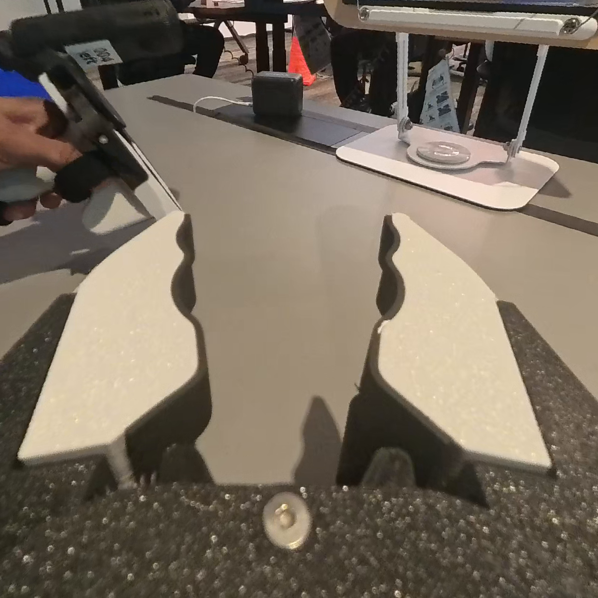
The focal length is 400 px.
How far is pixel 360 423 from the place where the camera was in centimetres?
22.2

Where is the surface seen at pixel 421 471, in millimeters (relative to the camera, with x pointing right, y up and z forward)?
(20, -28, 73)

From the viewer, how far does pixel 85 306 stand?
8.5 cm

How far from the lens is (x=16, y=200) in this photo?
27.6 cm

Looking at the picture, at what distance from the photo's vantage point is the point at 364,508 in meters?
0.055

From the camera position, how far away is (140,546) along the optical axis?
51 millimetres

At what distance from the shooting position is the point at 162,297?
88 mm

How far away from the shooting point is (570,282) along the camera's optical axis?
30.6cm

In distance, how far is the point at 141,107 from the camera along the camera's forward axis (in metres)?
0.646

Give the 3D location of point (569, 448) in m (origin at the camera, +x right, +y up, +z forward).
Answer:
(0.041, -0.022, 0.066)

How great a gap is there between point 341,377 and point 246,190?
0.252 metres

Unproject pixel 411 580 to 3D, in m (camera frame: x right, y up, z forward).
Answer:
(0.012, -0.030, 0.050)

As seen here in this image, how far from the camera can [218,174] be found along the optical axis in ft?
1.472
